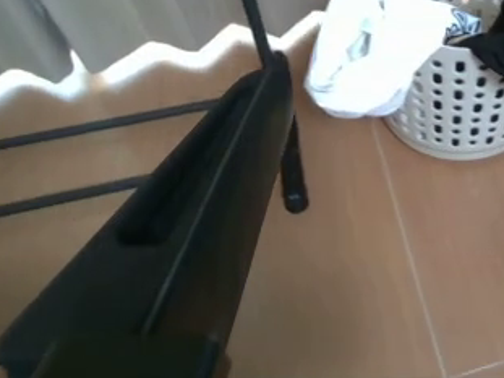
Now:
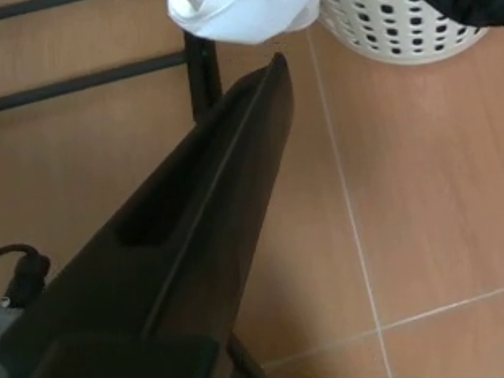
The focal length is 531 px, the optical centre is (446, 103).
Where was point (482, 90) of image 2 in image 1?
out of view
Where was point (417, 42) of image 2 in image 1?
[473, 133]
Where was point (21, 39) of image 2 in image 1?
[141, 141]
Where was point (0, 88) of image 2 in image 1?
[120, 177]
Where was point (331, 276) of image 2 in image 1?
[400, 331]
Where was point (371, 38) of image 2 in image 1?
[438, 128]
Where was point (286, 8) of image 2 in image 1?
[392, 83]
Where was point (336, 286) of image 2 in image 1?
[404, 339]
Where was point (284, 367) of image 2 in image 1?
out of view
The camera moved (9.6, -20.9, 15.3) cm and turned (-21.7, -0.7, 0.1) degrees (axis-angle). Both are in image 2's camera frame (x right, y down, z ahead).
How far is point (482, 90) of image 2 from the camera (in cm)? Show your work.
In image 1: out of view, so can't triangulate
Depth: about 81.3 cm
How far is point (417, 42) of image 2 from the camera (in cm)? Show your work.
In image 1: (473, 133)
Lens distortion: small
With the camera's turn undone = (473, 133) rotated by (21.7, 0.7, -0.1) degrees = (481, -74)
Disparity in y = -74 - 42 = -116 px
Pixels from centre = -74 - 103 = -177 px
Depth = (focal length * move down - pixels from centre * move ahead) / disparity = (531 * (-20.9) - (-177) * 15.3) / (-116) = (-11097.9 - (-2708.1)) / (-116) = -8389.8 / (-116) = 72.3 cm
